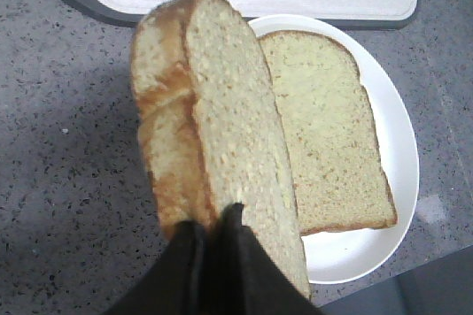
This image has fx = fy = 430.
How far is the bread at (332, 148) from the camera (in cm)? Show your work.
Real size ~ 13.9 cm
Opposite edges: (308, 32), (350, 229)
Apparent size = sqrt((350 - 308)**2 + (229 - 32)**2) = 201 px
Depth = focal length * real size / apparent size = 430 * 13.9 / 201 = 29.7 cm
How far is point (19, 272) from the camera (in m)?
0.215
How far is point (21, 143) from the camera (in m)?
0.230
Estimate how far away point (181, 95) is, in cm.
12.4
